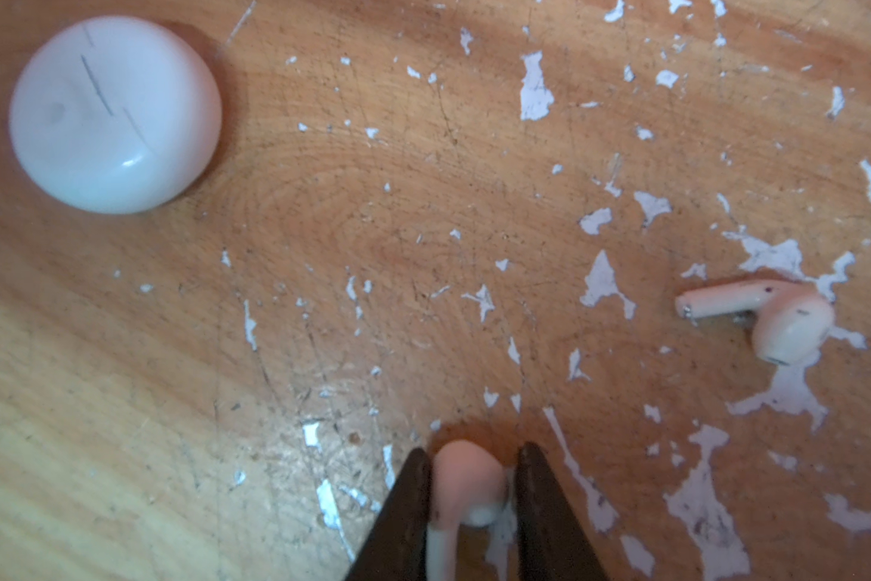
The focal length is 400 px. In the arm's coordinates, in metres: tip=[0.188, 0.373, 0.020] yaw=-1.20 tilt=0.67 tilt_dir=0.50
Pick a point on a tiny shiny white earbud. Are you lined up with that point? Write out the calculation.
Tiny shiny white earbud: at (792, 309)
Where the gripper would land if lowered vertically: (470, 466)
Offset right in the image ≈ 0.072 m
Offset up in the image ≈ 0.033 m
Image right, in the arm's axes = (cos(yaw), sin(yaw)) = (cos(-1.20), sin(-1.20)) = (0.362, -0.932)
Image up, in the arm's axes = (-sin(yaw), cos(yaw)) = (0.932, 0.362)
Move = offset right × image right + offset up × image up = 0.072 × (0.362, -0.932) + 0.033 × (0.932, 0.362) = (0.057, -0.055) m
Goal = tip + move = (0.188, 0.373) + (0.057, -0.055) = (0.245, 0.318) m
Distance to move = √(0.057² + (-0.055)²) = 0.079 m
Lined up (within 0.02 m)? 0.079 ≥ 0.02, so no
